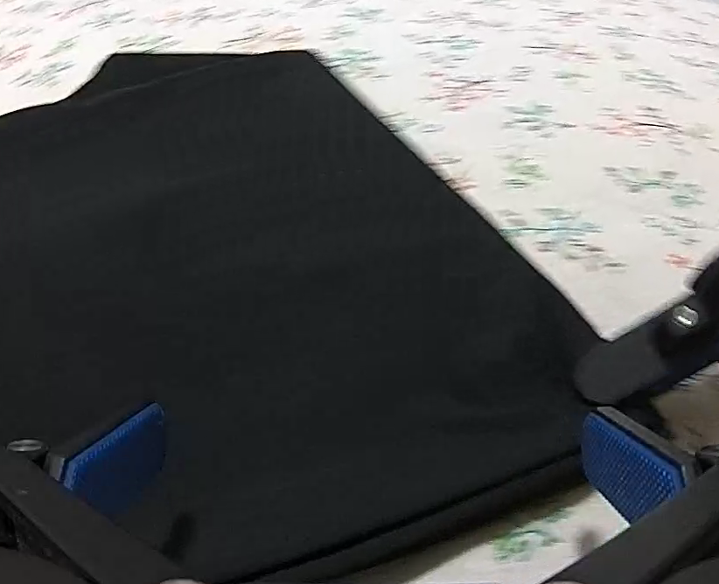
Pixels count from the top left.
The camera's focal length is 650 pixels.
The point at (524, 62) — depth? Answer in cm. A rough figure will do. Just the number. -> 37
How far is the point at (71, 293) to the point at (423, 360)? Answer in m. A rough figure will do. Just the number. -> 0.12
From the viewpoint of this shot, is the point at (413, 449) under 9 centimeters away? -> Nope.
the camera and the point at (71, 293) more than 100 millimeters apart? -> Yep.
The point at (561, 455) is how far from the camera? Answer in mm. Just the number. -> 158
